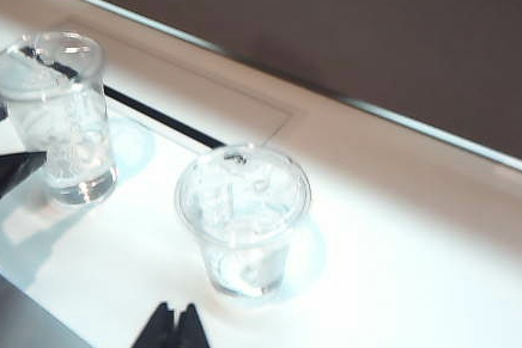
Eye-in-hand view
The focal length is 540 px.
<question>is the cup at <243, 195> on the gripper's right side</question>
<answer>yes</answer>
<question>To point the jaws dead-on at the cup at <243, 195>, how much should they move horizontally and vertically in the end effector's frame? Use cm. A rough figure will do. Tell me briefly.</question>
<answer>The gripper should go 1 cm right and 16 cm down.</answer>
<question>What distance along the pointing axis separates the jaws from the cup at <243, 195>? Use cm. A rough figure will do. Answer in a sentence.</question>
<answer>The fingertips would come level with the cup at <243, 195> after a forward move of 23 cm.</answer>
